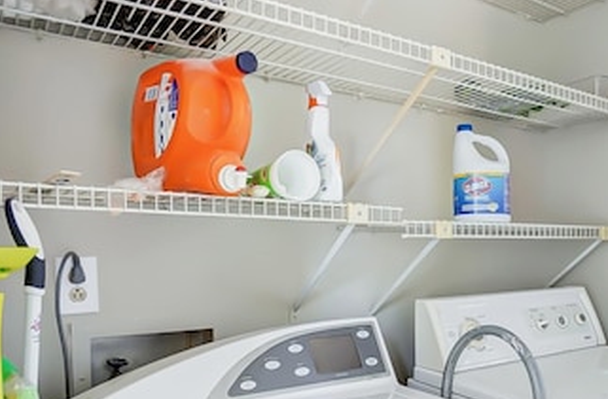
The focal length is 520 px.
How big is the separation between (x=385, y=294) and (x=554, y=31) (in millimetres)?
1500

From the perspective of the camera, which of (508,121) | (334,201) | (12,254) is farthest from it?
(508,121)

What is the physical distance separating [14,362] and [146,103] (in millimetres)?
746

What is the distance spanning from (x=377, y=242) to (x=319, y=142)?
62 cm

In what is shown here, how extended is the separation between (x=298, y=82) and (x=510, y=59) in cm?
117

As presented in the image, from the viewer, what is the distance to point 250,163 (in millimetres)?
1806

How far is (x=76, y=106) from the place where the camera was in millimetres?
1592

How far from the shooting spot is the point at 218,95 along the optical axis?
133 cm

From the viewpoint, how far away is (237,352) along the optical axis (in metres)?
1.42

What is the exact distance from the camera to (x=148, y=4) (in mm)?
1365

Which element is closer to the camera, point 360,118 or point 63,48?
point 63,48

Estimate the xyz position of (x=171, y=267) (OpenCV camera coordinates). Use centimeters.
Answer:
(-38, 21, 165)

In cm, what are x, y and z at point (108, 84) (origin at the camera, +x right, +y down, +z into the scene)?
(-53, -31, 163)

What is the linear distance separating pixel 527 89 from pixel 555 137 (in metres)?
0.76

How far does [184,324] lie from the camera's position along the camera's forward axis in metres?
1.64

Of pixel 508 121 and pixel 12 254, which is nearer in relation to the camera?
pixel 12 254

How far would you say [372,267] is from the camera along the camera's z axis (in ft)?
6.44

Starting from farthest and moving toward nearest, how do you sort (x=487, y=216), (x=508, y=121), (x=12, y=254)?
(x=508, y=121) → (x=487, y=216) → (x=12, y=254)

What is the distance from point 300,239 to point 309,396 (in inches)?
22.8

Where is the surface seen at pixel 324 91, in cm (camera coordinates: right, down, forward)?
(7, -30, 154)

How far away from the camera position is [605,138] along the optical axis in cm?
212

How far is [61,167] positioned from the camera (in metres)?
1.56

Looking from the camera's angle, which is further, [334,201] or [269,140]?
[269,140]
